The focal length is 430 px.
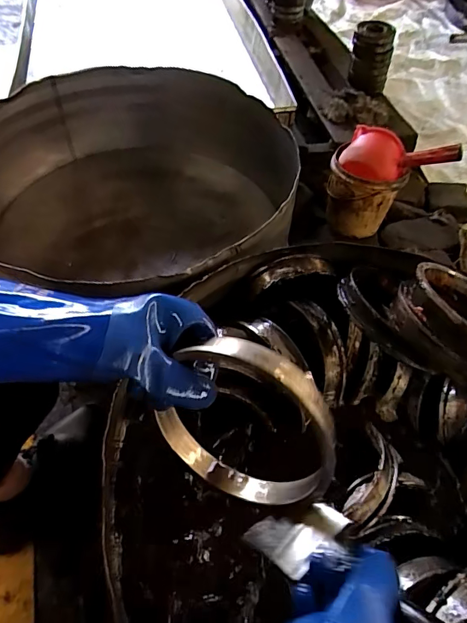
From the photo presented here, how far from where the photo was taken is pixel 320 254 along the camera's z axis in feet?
2.004

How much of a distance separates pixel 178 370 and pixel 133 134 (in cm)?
80.6

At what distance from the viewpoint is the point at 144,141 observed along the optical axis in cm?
101.3

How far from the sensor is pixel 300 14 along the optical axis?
1507 millimetres

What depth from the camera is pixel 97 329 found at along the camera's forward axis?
362mm

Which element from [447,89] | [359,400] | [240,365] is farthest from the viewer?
[447,89]

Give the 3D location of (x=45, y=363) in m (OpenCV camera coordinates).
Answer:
(-0.154, 0.042, 0.353)

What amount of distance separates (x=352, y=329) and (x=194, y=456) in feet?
0.815

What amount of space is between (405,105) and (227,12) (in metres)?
0.821

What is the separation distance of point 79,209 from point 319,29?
1.153 m

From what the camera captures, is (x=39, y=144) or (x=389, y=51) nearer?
(x=39, y=144)

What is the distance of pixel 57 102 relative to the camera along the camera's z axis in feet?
2.946

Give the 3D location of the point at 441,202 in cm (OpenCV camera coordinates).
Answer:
(56.0, -29.4, 117.1)

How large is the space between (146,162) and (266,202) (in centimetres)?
30.4

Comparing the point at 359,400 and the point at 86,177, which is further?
the point at 86,177

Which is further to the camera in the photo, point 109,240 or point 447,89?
point 447,89

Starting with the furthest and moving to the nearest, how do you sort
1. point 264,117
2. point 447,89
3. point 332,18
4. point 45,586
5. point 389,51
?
point 332,18 > point 447,89 > point 389,51 > point 264,117 > point 45,586

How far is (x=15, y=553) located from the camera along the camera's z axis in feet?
2.290

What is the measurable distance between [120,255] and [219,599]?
692 mm

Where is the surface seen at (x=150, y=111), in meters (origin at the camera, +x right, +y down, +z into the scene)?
(-0.187, -0.450, 0.977)

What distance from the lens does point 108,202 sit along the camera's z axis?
98.5 cm

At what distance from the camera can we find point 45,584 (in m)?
0.676

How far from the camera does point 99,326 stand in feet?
1.192
